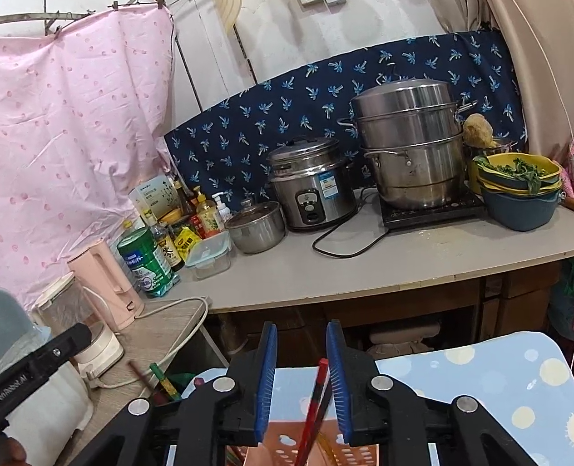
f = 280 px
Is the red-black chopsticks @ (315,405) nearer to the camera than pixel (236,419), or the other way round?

pixel (236,419)

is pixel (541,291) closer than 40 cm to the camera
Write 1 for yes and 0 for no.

0

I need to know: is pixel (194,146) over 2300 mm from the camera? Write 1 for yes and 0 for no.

0

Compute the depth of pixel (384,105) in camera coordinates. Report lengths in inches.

23.2 in

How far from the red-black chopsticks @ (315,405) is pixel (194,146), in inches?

46.4 in

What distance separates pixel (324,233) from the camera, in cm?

84.2 cm

